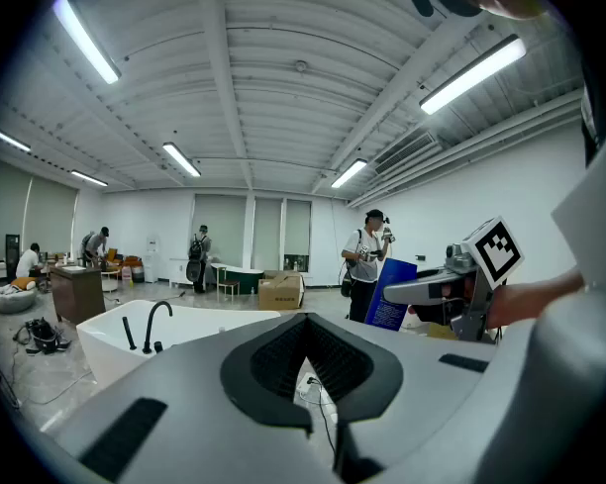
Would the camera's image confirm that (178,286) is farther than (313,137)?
Yes

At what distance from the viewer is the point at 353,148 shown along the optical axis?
2.317m

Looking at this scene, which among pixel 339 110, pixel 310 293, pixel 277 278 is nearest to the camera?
pixel 339 110

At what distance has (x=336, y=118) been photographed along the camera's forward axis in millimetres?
1679

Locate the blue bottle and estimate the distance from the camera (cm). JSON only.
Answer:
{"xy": [385, 314], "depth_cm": 18.1}

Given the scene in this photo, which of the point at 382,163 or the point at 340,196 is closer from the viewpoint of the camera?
the point at 382,163

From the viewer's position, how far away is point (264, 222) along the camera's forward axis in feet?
13.849

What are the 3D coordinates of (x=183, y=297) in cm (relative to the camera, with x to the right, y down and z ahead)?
(-257.1, 120.9, 263.3)

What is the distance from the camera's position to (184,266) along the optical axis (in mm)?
3074

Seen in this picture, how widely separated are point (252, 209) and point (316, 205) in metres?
1.889

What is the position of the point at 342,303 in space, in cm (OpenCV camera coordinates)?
(86.9, 137.4, 314.7)

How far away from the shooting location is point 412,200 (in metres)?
2.684

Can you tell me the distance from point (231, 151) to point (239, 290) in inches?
115.60

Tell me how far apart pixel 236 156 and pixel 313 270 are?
137.58 inches

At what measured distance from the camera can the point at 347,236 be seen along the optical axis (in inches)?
178.29

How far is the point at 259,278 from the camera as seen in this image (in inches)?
136.88

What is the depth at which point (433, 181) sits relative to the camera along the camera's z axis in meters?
2.167

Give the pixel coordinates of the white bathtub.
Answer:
(107, 332)

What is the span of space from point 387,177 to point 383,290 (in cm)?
339.2
